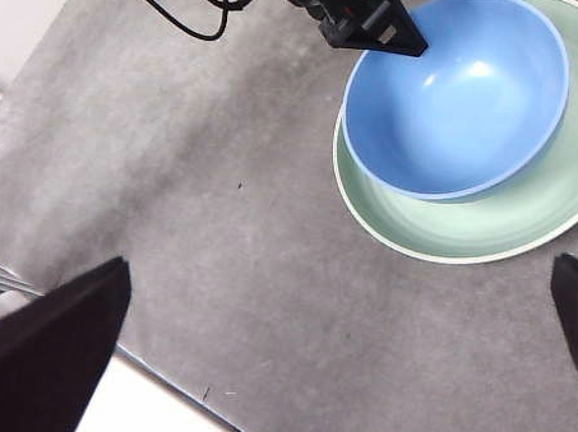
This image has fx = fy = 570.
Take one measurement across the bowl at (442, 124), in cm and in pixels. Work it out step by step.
Actual size ≈ 13.9 cm
Edges: (369, 175), (548, 19)
Apparent size = √((548 - 369)² + (175 - 19)²) = 237 px
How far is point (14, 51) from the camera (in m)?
1.398
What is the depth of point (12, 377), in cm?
8.6
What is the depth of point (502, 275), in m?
0.338
